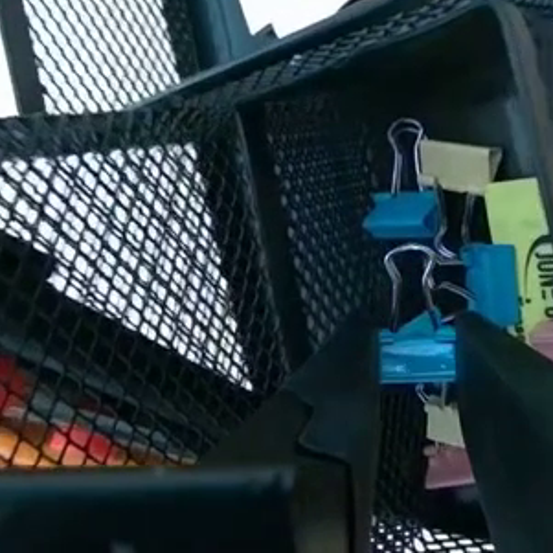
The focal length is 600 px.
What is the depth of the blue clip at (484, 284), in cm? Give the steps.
Actual span: about 1.1 cm
Edges: (465, 286), (517, 282)
Span in pixels = sqrt((517 - 465)^2 + (286 - 282)^2) = 52 px
Depth = focal length * actual span / span in pixels = 600 * 1.1 / 52 = 12.7 cm
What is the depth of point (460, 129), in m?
0.13
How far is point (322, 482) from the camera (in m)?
0.04
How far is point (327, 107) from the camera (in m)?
0.14
